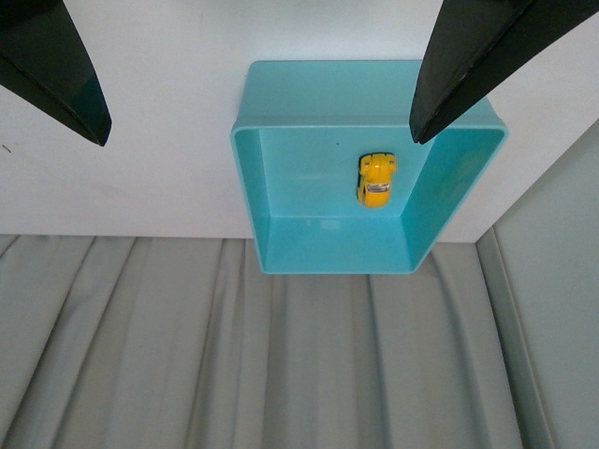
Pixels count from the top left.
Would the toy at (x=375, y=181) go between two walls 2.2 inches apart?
yep
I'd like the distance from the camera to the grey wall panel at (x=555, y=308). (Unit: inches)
Its depth is about 19.8 inches.
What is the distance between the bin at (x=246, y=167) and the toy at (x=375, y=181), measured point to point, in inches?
I'd say 7.3 inches.
